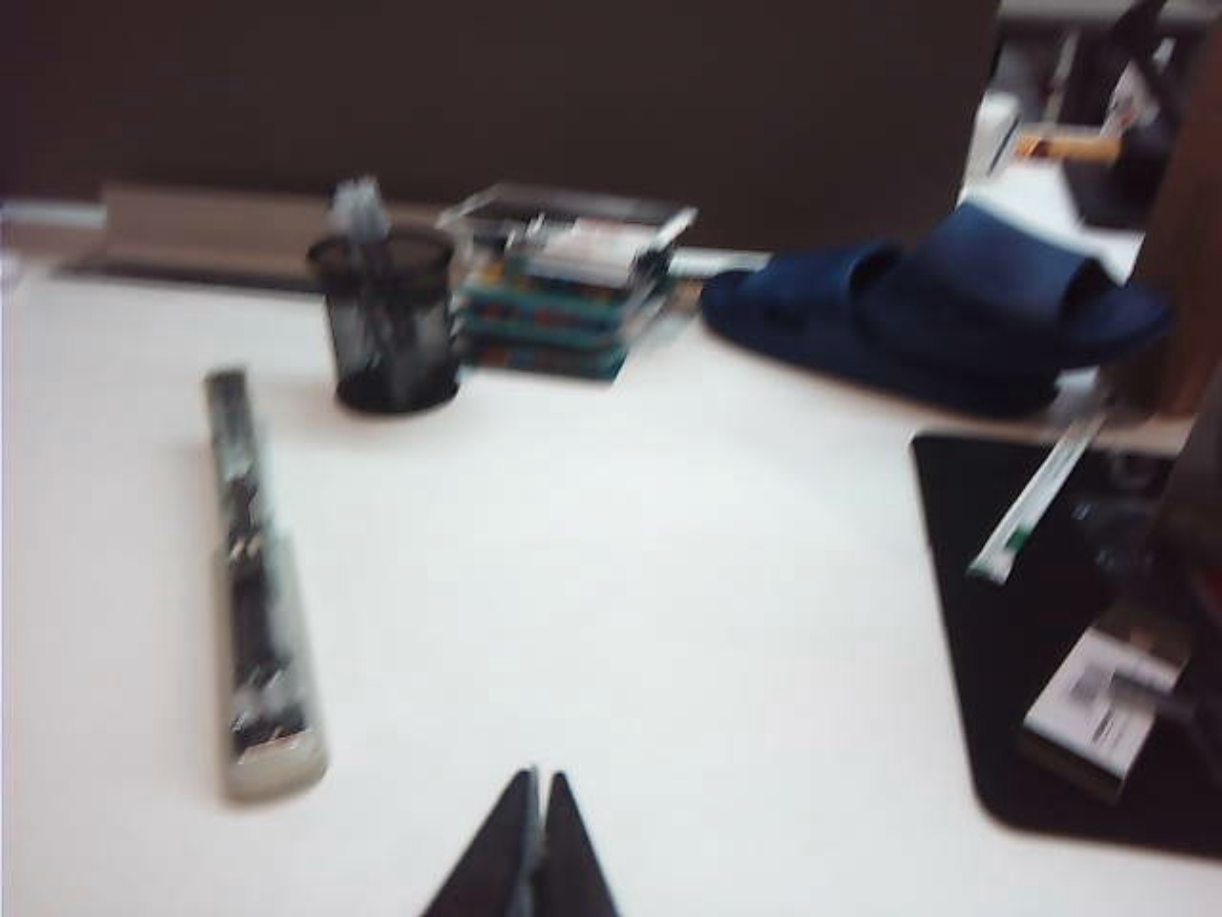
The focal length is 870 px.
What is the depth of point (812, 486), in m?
0.505
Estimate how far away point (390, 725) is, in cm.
35.3
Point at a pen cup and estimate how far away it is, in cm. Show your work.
Position in the image: (384, 287)
Endpoints: (379, 241), (399, 412)
Span in pixels = √((399 - 379)² + (412 - 241)²) = 172 px
Actual span ≈ 11.1 cm
Distance from the camera = focal length · actual span / span in pixels = 870 · 11.1 / 172 = 56.1 cm
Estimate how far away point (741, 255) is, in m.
0.776
